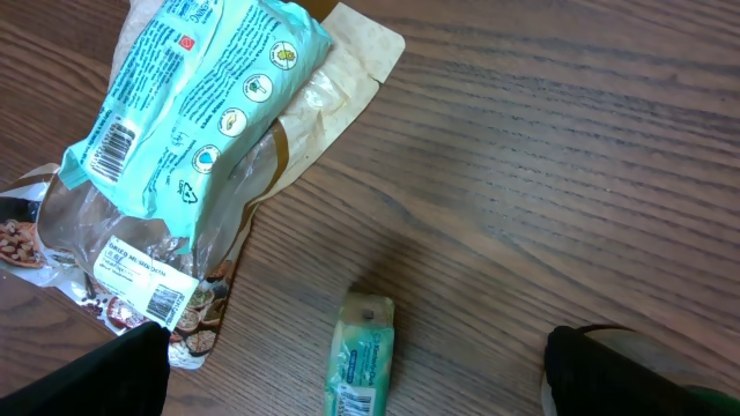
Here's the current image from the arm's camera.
Query: In the approach direction, what's the distance between the fingertips and the barcode @ (109, 157)? A rough figure will do.
Result: 9 centimetres.
Query: The green packet @ (361, 358) closer than 4 centimetres to the fingertips? (Y/N)
Result: N.
Query: how far the white label @ (142, 281) from gripper fingers
A rough figure will do.
Result: 15 centimetres.
Query: What planar move lines the claw up with the barcode @ (109, 157), no forward motion? A rough figure will do.
Result: 11 centimetres left, 2 centimetres up.
